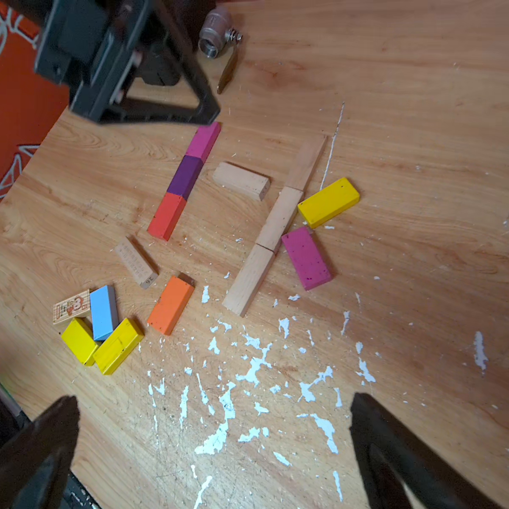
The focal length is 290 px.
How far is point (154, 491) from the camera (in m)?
0.283
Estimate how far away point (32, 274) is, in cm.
45.5
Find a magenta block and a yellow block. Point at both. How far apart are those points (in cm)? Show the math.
Magenta block: pixel (307, 260), depth ≈ 30.1 cm
Yellow block: pixel (332, 200), depth ≈ 31.7 cm
Difference in the image plane ≈ 7.0 cm
Depth difference = 31.7 - 30.1 = 1.6 cm
Straight-line distance = sqrt(difference in the image plane^2 + depth difference^2) = sqrt(7.0^2 + 1.6^2) = 7.2 cm
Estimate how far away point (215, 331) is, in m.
0.322
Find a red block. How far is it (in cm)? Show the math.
Pixel: (163, 223)
Opposite edges: (156, 237), (177, 195)
Size in the image = sqrt((177 - 156)^2 + (237 - 195)^2) = 47 px
True size ≈ 6.1 cm
Distance from the camera = focal length * true size / size in the image = 290 * 6.1 / 47 = 37.6 cm
